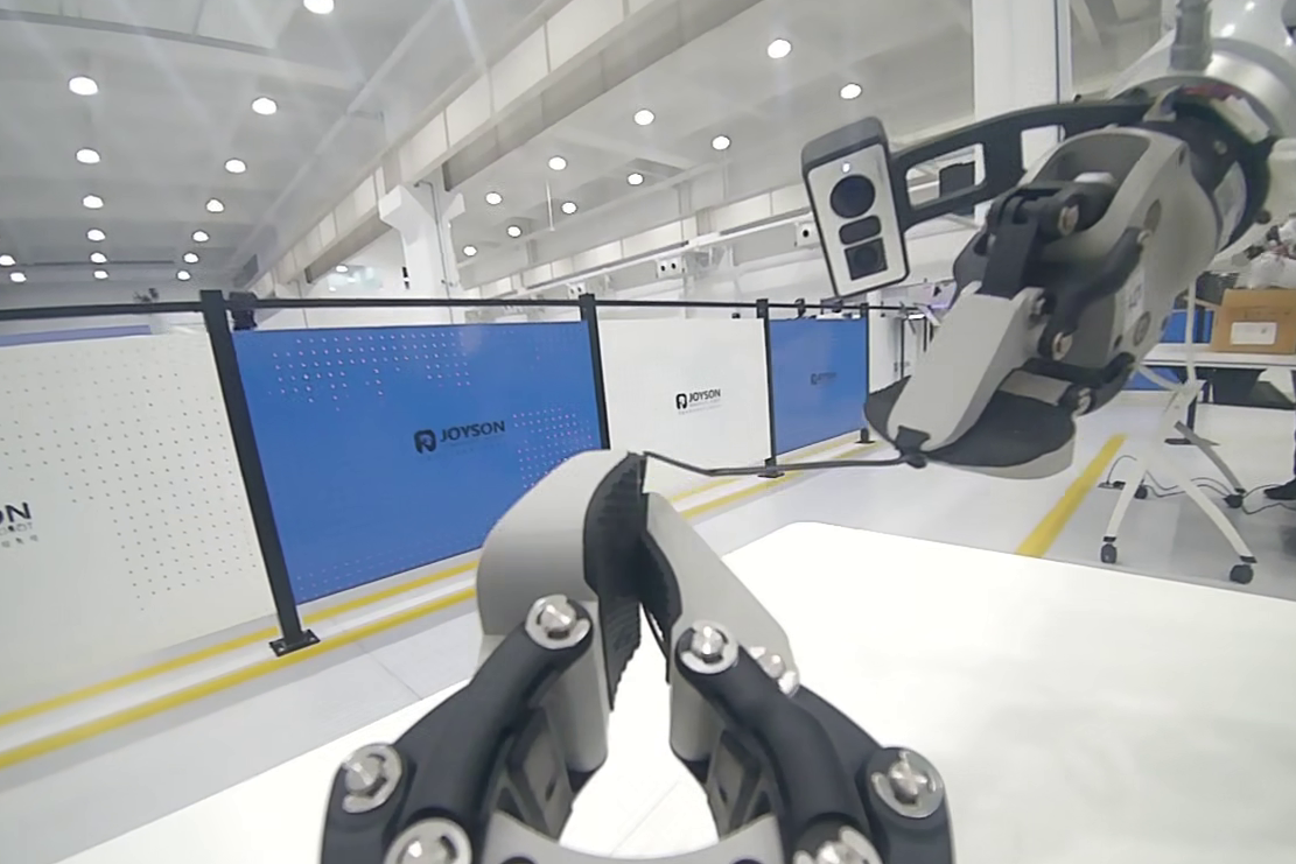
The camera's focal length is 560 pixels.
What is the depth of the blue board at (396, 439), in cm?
224.7
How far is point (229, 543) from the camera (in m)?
1.75
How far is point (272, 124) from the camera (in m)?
4.51
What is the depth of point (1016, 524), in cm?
222.6
